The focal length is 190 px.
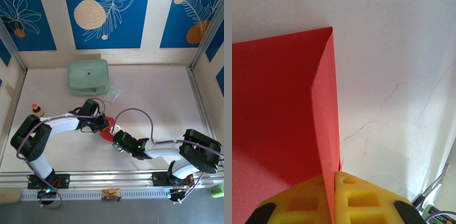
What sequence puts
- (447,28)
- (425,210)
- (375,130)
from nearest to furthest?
(375,130)
(447,28)
(425,210)

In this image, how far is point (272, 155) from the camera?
110 millimetres

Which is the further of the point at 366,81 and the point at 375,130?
the point at 375,130

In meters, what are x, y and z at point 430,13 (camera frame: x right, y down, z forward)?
(0.088, -0.101, 0.198)

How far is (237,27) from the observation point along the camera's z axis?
0.253 feet

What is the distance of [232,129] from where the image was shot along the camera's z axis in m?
0.088

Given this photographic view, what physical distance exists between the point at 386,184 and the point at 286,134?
21.0 cm

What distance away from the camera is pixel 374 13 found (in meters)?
0.137

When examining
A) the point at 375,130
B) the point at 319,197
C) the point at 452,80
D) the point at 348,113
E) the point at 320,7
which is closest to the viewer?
the point at 319,197

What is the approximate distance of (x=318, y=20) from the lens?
0.105 meters

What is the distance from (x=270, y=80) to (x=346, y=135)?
0.286 feet

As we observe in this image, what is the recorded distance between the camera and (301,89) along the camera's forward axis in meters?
0.107

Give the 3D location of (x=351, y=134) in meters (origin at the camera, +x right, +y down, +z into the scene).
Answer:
(0.006, 0.019, 0.167)

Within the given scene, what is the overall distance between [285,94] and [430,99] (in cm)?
24.3

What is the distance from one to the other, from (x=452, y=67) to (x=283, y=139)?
1.006ft

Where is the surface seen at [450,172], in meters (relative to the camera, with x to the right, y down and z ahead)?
(0.343, 0.197, 0.637)

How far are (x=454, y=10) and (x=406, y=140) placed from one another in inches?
6.91

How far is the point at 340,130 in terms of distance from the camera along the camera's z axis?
6.07 inches

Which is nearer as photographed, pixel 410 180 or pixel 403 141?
pixel 403 141

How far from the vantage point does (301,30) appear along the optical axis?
10.0 cm

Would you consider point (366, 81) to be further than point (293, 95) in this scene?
Yes

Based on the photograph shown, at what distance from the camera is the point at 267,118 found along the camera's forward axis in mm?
99
